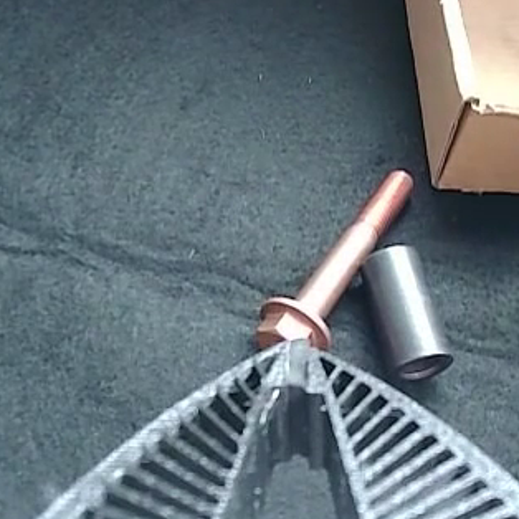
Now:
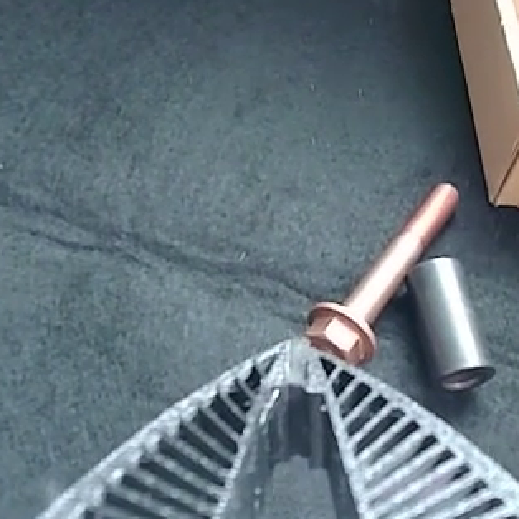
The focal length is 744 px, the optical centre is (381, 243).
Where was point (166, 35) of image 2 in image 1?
[107, 29]
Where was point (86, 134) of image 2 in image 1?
[25, 134]
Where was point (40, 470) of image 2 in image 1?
out of view
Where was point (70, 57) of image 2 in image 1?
[6, 54]
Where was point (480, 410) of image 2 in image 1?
[440, 398]
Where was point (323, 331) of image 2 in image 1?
[274, 326]
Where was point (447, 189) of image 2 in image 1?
[400, 176]
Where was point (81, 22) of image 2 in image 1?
[18, 18]
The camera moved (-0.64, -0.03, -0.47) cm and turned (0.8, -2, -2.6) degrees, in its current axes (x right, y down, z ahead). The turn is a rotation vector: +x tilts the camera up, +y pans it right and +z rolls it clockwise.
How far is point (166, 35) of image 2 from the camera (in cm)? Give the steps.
Same point in image 1: (107, 29)
Lens distortion: small
Corrected for the turn = (107, 29) rotated by (-0.8, 2, 2.6) degrees = (147, 31)
Disparity in x = 147 - 166 = -19 px
Pixels from centre = 147 - 381 = -234 px
Depth = (focal length * move right - pixels from centre * move ahead) / disparity = (744 * (-0.64) - (-234) * (-0.47)) / (-19) = (-476.16 - 109.98) / (-19) = -586.14 / (-19) = 30.8 cm
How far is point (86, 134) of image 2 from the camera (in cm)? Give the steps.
Same point in image 1: (25, 134)
Lens distortion: small
Corrected for the turn = (25, 134) rotated by (-0.8, 2, 2.6) degrees = (62, 131)
Disparity in x = 62 - 86 = -24 px
Pixels from centre = 62 - 381 = -319 px
Depth = (focal length * move right - pixels from centre * move ahead) / disparity = (744 * (-0.64) - (-319) * (-0.47)) / (-24) = (-476.16 - 149.93) / (-24) = -626.09 / (-24) = 26.1 cm
